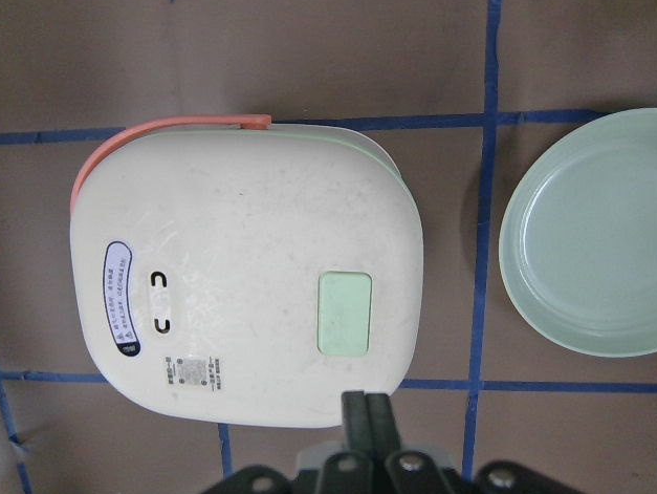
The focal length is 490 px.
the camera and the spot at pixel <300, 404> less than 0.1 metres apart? nope
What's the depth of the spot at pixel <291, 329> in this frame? 24.5 centimetres
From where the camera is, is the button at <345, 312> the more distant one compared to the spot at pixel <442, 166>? nope
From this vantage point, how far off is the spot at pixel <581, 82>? 37.0 centimetres
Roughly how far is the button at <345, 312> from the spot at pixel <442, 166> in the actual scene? 20.4 centimetres
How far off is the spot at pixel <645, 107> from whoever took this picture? 37.0 centimetres
